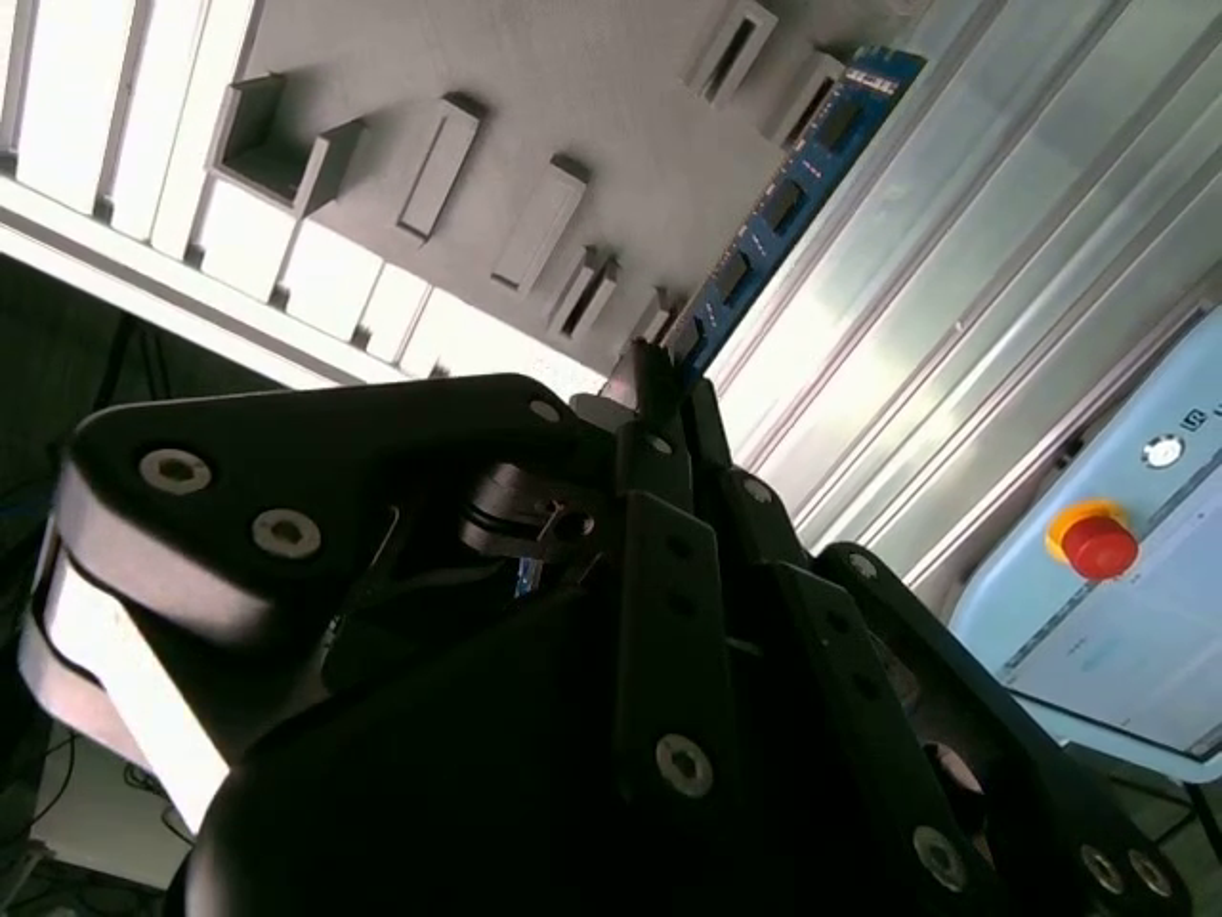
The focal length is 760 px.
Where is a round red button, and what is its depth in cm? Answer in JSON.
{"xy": [1100, 549], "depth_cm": 33.8}
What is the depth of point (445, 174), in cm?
30.0
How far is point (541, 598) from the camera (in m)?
0.09
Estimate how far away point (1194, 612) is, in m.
0.39
